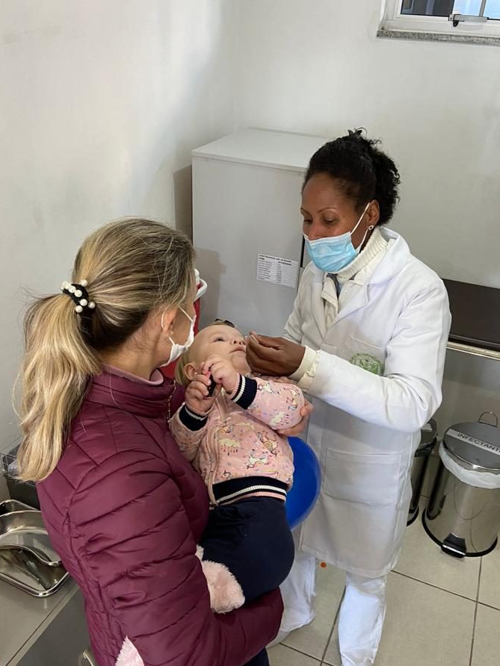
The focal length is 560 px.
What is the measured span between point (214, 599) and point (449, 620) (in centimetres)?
156

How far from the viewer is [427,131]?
90.6 inches

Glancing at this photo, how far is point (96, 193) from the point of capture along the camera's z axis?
70.8 inches

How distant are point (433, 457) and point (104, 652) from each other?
208 cm

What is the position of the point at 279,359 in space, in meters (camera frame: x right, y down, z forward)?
(0.07, 0.06, 1.35)

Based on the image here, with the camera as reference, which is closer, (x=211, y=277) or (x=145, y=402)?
(x=145, y=402)

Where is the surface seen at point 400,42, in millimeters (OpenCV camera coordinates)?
(598, -1151, 2225)

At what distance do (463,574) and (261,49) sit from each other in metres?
2.42

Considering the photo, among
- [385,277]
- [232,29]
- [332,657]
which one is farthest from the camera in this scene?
[232,29]

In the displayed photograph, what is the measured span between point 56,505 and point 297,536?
1.10 m

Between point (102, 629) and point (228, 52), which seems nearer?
point (102, 629)

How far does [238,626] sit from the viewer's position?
100 cm

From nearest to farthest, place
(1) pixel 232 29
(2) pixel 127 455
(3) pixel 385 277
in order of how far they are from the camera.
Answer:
1. (2) pixel 127 455
2. (3) pixel 385 277
3. (1) pixel 232 29

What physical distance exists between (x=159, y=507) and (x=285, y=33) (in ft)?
7.14

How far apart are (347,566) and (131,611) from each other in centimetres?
107

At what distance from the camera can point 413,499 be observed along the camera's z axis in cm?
263

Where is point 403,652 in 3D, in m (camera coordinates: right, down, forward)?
(0.57, 1.17, 2.01)

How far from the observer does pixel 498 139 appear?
87.3 inches

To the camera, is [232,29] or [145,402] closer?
[145,402]

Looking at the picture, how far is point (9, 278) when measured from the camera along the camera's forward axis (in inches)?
60.3

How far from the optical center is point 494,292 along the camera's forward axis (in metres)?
2.39

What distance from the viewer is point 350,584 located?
178cm

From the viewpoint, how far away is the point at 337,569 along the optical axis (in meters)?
2.39
